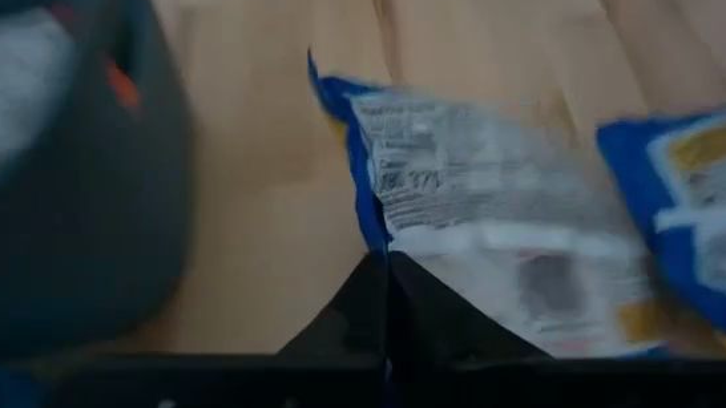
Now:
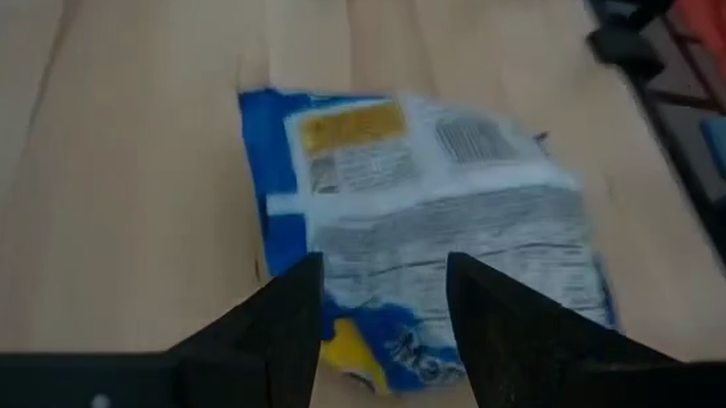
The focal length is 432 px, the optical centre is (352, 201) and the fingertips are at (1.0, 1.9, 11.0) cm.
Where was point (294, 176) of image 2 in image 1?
[668, 194]
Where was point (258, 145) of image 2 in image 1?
[625, 172]
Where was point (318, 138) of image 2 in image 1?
[686, 157]
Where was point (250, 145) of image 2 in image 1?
[618, 173]
